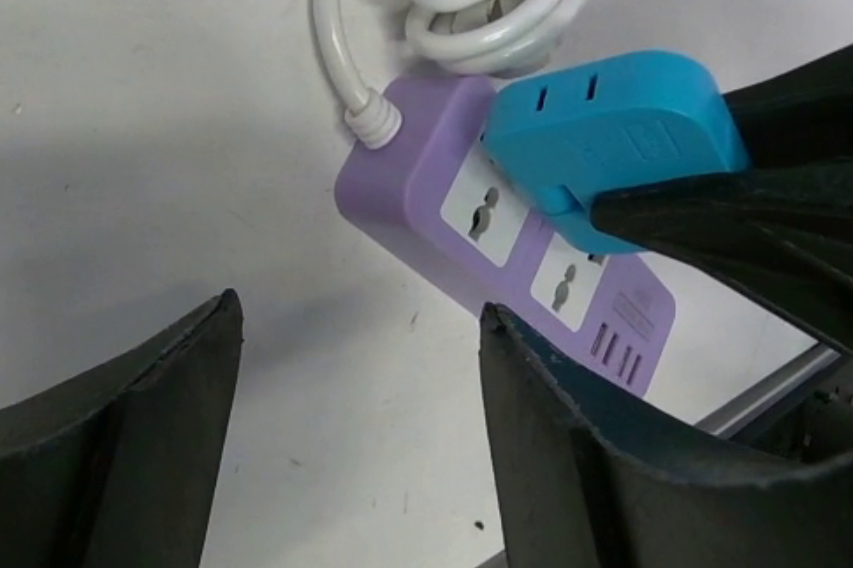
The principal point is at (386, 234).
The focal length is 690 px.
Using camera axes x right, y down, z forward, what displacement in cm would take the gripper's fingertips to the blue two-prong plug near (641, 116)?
6.0, -4.3, -0.3
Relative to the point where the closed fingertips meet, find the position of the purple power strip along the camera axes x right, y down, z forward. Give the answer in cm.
0.7, -2.9, 3.5
